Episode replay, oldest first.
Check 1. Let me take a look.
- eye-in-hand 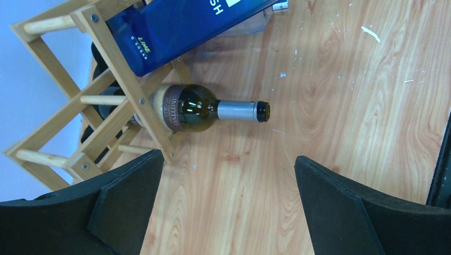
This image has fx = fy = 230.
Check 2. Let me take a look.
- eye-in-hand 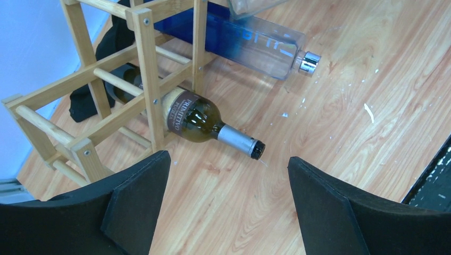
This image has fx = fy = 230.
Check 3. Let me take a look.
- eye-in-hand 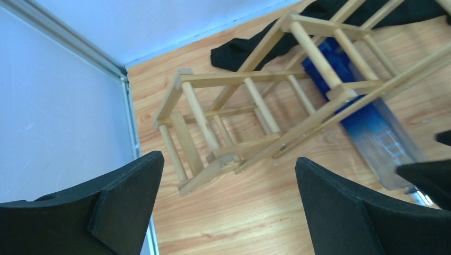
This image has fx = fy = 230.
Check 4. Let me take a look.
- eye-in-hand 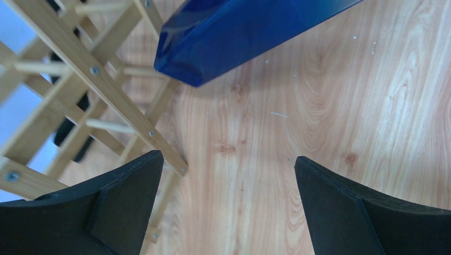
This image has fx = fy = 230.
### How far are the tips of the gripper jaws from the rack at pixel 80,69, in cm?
15.4 centimetres.

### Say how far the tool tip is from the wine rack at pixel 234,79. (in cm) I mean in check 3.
19.1 centimetres.

